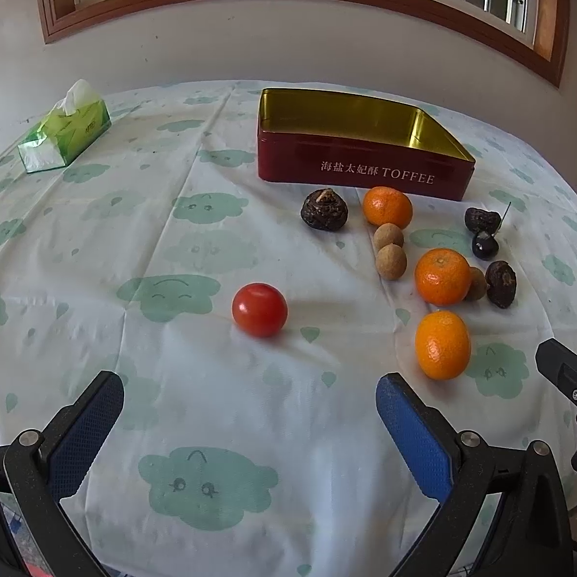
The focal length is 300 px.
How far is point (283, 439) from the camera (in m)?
0.14
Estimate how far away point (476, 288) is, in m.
0.18
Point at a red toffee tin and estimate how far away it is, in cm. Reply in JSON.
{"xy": [365, 171], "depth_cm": 25.8}
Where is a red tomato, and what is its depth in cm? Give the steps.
Pixel: (259, 309)
Endpoints: (231, 310), (287, 310)
Span in the image = 287 − 231 = 56 px
True span ≈ 3.1 cm
Distance from the camera = focal length × true span / span in the image = 300 × 3.1 / 56 = 16.6 cm
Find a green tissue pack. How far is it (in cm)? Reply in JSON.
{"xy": [66, 132], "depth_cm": 31.3}
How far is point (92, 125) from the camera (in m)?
0.36
